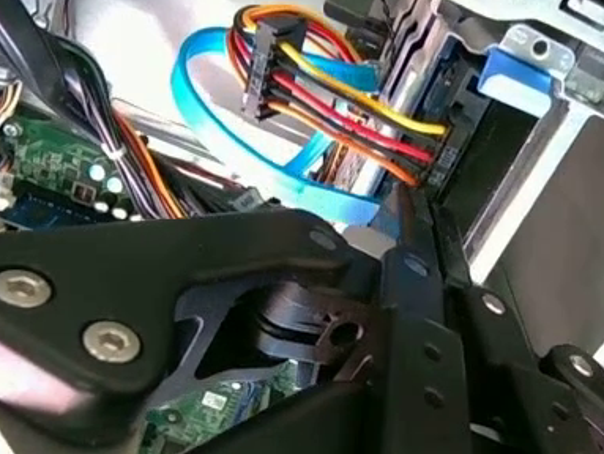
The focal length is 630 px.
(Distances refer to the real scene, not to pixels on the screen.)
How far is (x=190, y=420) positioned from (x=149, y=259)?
0.33 meters

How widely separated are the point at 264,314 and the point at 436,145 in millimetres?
64

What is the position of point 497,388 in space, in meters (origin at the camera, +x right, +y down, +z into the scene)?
(0.031, 0.026, 0.096)

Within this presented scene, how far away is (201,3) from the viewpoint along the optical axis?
295 mm

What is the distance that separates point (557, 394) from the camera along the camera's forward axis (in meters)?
0.09

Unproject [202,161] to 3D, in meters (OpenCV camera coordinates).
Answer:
(-0.049, -0.032, 0.323)

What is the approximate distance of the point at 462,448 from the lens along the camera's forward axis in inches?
2.90

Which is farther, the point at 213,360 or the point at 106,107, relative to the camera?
the point at 106,107

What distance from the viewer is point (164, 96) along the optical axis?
0.32 meters

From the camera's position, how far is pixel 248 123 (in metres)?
0.32

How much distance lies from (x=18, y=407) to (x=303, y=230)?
0.189 feet

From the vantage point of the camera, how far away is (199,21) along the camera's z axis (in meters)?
0.30

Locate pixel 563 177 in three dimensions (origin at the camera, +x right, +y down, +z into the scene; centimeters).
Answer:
(11.9, -2.3, 27.5)

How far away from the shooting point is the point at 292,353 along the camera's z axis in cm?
11.3

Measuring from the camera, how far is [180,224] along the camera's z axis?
0.10 meters

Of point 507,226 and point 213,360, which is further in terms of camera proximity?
point 507,226

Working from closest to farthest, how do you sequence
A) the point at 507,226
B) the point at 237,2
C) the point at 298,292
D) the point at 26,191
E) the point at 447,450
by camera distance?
the point at 447,450
the point at 298,292
the point at 507,226
the point at 237,2
the point at 26,191

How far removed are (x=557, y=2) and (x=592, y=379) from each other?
74 mm

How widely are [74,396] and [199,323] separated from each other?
0.100 feet

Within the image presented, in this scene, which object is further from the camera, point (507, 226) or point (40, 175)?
point (40, 175)

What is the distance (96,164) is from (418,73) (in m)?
0.20

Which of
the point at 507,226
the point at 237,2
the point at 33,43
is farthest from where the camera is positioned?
the point at 237,2

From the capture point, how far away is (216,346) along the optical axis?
0.11 meters
